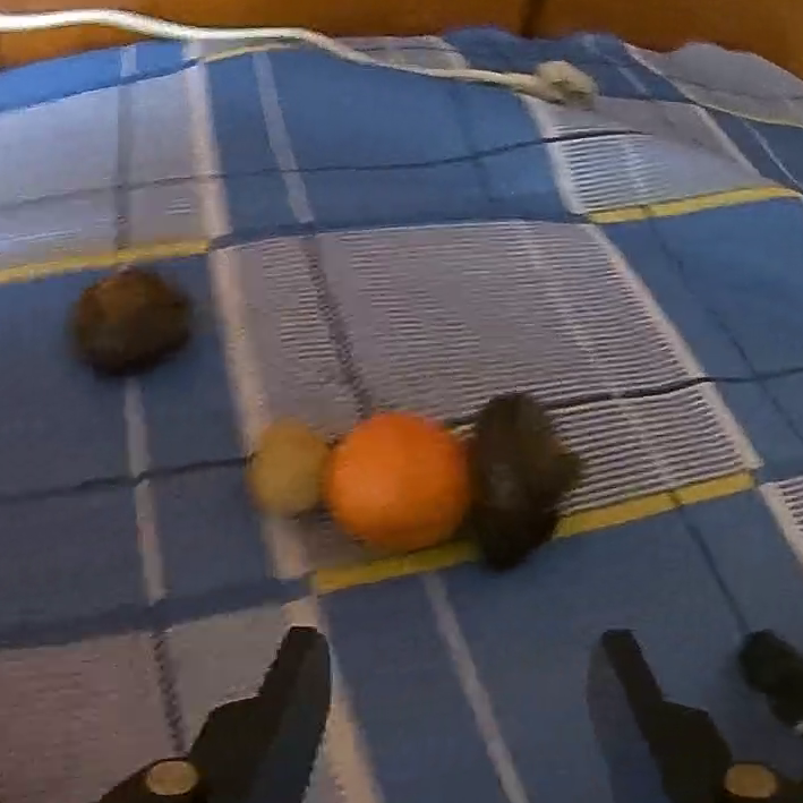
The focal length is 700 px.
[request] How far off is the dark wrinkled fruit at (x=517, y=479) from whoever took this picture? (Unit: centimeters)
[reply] 18.3 cm.
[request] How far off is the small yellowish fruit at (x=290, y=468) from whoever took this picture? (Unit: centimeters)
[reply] 19.4 cm.
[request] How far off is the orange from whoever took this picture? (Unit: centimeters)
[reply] 18.0 cm.
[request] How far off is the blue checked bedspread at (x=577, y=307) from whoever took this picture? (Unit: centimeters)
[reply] 28.7 cm.
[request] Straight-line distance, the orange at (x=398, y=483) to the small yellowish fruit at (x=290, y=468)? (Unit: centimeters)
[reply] 3.5 cm.
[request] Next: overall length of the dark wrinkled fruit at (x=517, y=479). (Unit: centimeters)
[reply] 4.7 cm.
